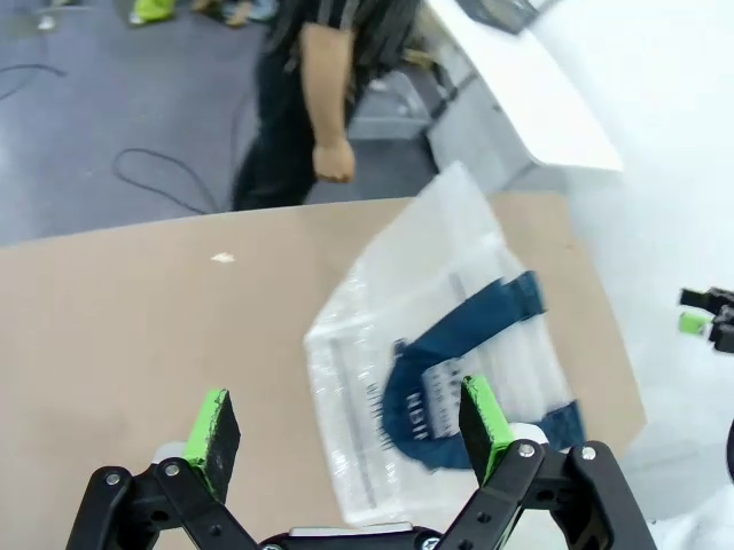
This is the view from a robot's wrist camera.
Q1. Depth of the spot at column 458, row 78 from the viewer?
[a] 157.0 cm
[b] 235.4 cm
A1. a

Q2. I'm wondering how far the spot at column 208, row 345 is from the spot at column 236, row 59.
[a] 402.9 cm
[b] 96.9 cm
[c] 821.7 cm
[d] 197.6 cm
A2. d

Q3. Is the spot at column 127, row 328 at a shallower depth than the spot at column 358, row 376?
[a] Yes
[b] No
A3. a

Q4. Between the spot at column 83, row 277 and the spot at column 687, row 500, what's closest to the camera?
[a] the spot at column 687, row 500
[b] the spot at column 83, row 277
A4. b

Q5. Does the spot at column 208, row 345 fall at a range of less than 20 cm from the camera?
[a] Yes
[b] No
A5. b

